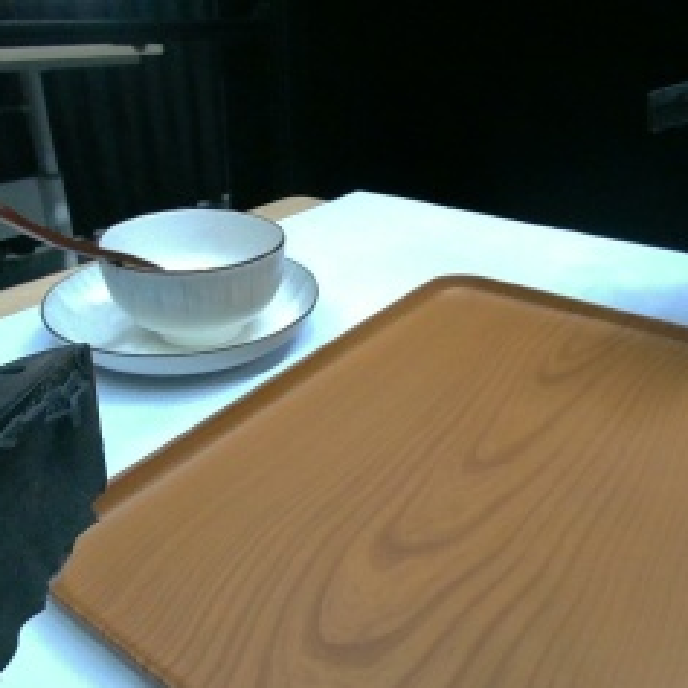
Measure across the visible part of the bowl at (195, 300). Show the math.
Real size ≈ 10.0 cm
Edges: (105, 278), (280, 278)
Size in pixels = 280 - 105 = 175 px
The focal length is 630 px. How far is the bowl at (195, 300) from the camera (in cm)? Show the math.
Depth = focal length × real size / size in pixels = 630 × 10.0 / 175 = 36.0 cm
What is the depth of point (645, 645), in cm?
22.0
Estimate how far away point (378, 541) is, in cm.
26.3
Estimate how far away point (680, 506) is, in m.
0.284
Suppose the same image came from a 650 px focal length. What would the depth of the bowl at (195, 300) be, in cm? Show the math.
Depth = focal length × real size / size in pixels = 650 × 10.0 / 175 = 37.1 cm
